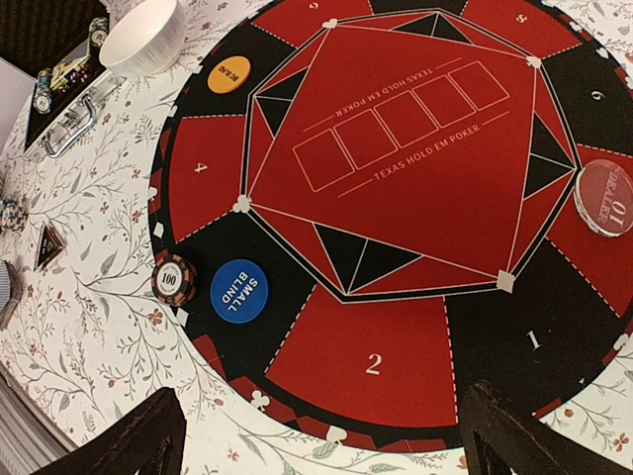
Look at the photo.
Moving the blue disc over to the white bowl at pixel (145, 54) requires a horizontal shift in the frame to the left.
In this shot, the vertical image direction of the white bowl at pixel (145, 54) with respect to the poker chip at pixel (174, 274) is up.
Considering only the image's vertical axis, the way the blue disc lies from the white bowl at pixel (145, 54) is down.
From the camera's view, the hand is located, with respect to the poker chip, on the right.
